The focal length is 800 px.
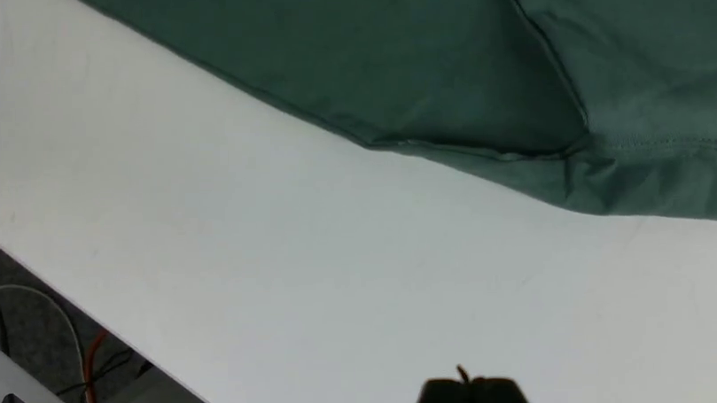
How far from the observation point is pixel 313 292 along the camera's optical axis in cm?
32.2

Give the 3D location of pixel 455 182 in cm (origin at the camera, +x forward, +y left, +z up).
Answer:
(30.0, -3.6, 0.7)

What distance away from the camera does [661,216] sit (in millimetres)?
269

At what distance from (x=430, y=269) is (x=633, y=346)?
3.12 inches

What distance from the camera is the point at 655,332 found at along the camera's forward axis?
269 mm

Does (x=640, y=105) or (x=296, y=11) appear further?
(x=296, y=11)

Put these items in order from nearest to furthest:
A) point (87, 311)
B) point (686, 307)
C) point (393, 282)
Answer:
1. point (686, 307)
2. point (393, 282)
3. point (87, 311)

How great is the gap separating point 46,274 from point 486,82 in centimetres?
21.5

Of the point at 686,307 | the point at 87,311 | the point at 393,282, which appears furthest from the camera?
the point at 87,311

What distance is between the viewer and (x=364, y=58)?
1.032 feet

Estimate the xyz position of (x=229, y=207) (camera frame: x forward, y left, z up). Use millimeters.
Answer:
(338, 52, -3)

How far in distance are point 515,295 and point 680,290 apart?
0.190 ft

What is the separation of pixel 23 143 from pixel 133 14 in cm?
8.1

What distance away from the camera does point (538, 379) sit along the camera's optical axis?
28.5cm

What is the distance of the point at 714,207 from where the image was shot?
0.862ft

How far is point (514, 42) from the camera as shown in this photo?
293 millimetres

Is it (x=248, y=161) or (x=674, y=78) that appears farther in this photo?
(x=248, y=161)

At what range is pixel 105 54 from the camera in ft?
1.20

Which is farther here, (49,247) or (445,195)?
(49,247)

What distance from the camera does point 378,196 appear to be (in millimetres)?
312

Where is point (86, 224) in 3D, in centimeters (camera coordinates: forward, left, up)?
(36.7, 11.8, -1.0)

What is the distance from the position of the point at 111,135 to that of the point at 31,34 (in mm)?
62

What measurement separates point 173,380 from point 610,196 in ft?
0.72
